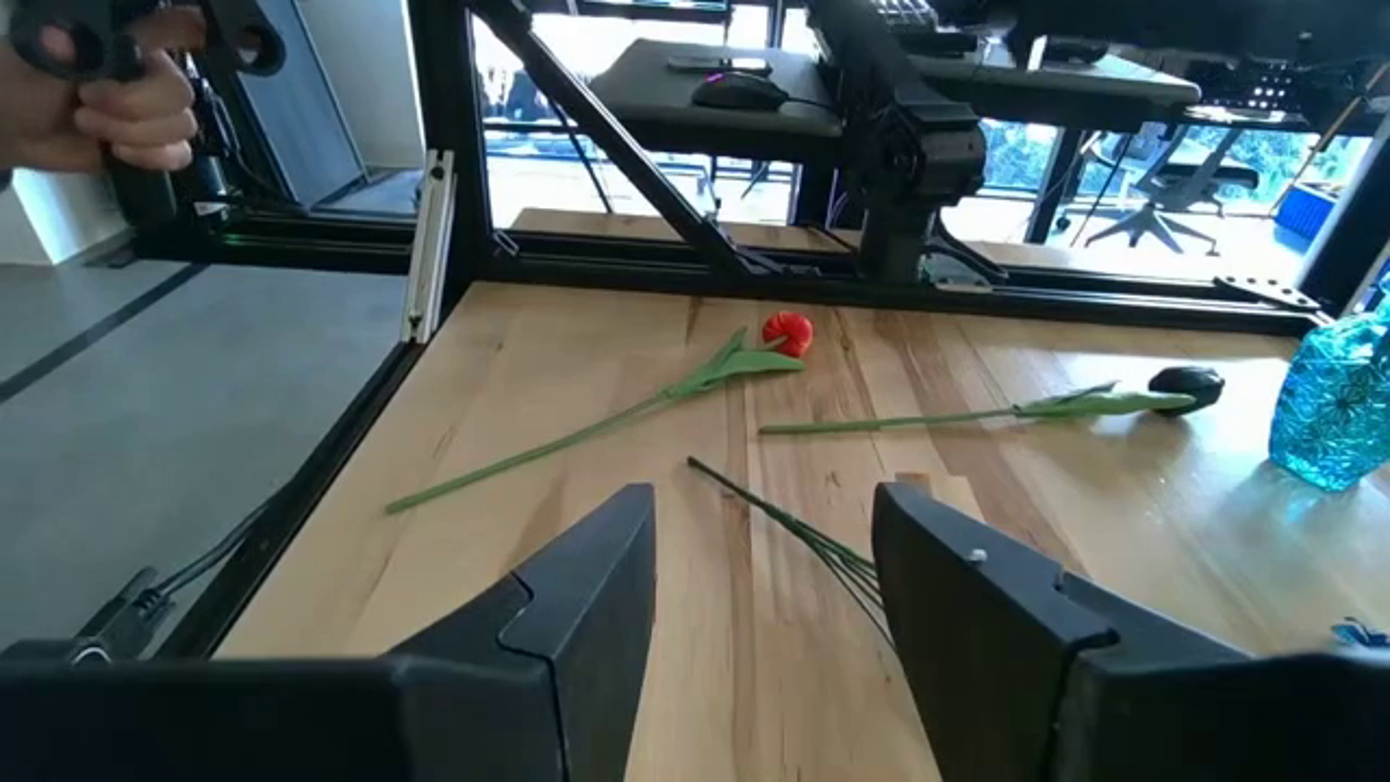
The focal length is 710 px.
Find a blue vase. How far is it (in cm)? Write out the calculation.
Position in the image: (1330, 433)
Endpoints: (1329, 324), (1329, 489)
Size in the image = 489 - 324 = 165 px
Physical size ~ 10.5 cm
Distance from the camera = focal length * physical size / size in the image = 710 * 10.5 / 165 = 45.2 cm
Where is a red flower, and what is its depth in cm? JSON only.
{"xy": [789, 324], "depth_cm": 51.3}
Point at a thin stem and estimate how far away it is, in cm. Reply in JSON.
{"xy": [643, 405], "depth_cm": 46.0}
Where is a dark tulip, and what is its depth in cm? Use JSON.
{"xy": [1195, 381], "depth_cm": 48.6}
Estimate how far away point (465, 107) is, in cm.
52.1
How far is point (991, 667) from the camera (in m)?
0.071
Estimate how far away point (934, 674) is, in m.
0.084
